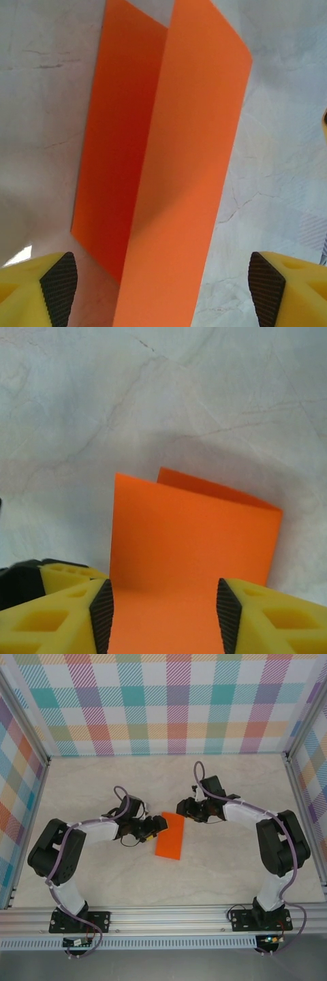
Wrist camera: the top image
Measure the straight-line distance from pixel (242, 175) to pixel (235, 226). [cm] 4.5 cm
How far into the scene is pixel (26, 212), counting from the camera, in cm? 9.5 cm
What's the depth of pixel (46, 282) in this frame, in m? 0.071 m
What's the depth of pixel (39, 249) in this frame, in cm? 10.2 cm
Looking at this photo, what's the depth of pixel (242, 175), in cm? 21.7 cm
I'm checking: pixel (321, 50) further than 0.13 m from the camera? yes
